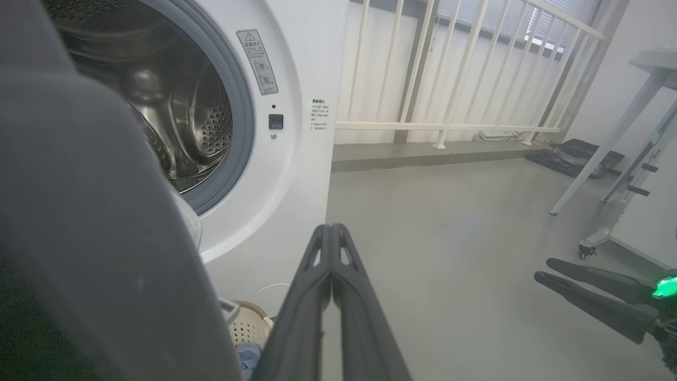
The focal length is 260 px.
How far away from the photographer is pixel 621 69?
1.617 m

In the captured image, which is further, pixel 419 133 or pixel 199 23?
pixel 419 133

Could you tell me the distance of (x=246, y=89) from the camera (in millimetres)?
345

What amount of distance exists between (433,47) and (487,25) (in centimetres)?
28.0

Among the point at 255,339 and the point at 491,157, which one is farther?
the point at 491,157

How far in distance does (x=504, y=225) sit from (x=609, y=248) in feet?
1.418

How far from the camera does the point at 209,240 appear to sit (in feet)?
1.378

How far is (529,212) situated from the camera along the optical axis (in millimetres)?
1192

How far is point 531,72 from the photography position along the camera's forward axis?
155.7cm

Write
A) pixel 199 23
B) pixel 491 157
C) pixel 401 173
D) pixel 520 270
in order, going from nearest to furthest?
pixel 199 23 < pixel 520 270 < pixel 401 173 < pixel 491 157

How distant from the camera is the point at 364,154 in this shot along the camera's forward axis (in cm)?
150.1

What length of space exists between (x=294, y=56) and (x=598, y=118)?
2.431 m

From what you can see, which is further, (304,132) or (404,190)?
(404,190)

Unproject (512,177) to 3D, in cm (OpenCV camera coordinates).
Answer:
(108.3, -4.7, 159.2)

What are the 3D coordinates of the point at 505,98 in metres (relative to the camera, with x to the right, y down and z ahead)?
(1.031, -0.528, 1.566)

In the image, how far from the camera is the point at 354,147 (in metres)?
1.566

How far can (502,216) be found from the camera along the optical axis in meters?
1.146

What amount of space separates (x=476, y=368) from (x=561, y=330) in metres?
0.297

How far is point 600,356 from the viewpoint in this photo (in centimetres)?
58.0

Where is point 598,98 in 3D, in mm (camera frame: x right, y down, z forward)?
(1864, -613, 1761)

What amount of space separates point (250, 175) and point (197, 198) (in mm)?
83

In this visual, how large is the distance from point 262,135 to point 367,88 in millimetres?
1154

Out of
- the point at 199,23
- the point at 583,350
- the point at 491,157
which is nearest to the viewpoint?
the point at 199,23
